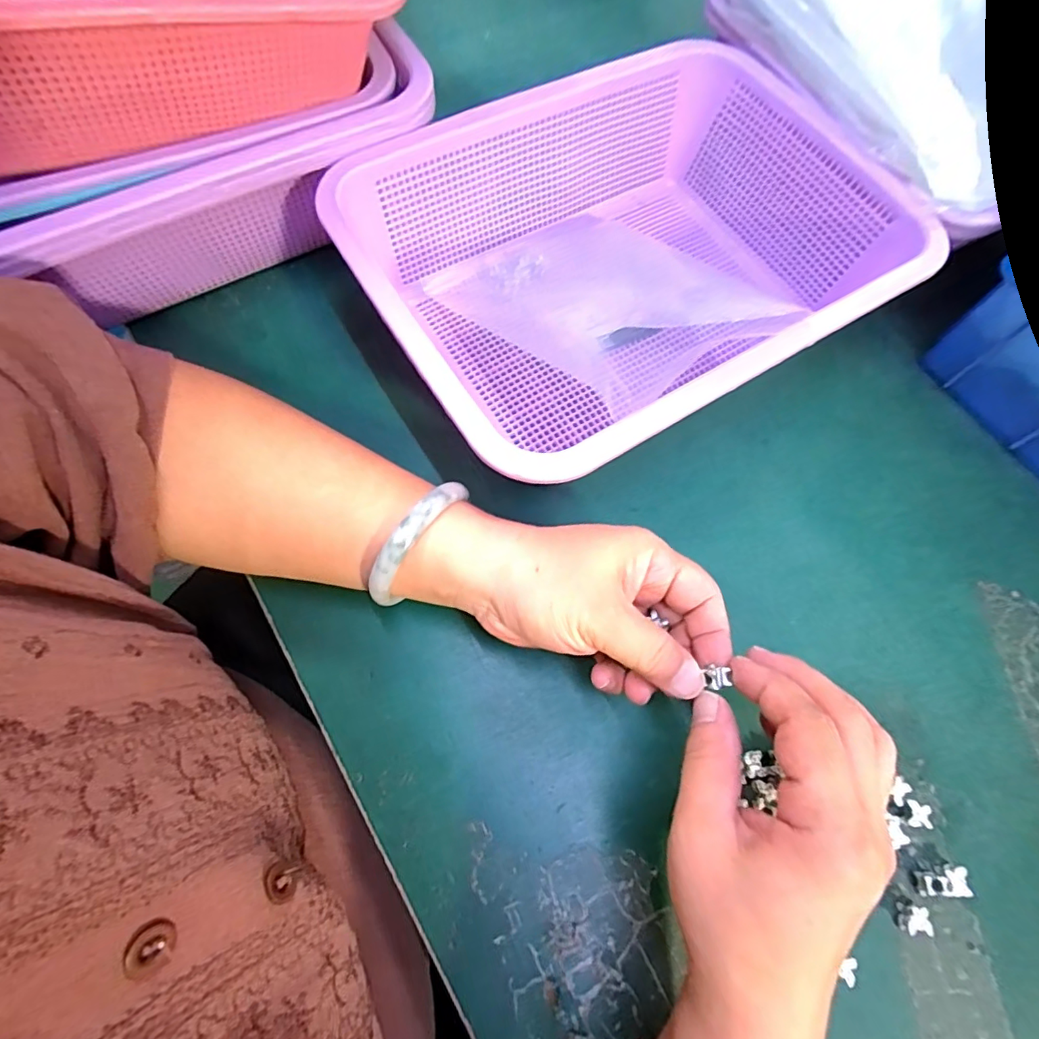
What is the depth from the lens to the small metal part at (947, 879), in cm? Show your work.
Edge pixels: (914, 886), (969, 884)
Physical span parallel to the image plane ≈ 2.5 cm
Span in pixels = √((969 - 914)² + (886 - 884)²) = 55 px
Focal length ≈ 530 px
Distance = focal length · physical span / span in pixels = 530 · 2.5 / 55 = 24.1 cm
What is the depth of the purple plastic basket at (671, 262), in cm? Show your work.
Edge pixels: (404, 354), (822, 112)
Physical span parallel to the image plane ≈ 30.0 cm
Span in pixels = √((822 - 404)² + (354 - 112)²) = 483 px
Distance = focal length · physical span / span in pixels = 530 · 30.0 / 483 = 32.9 cm
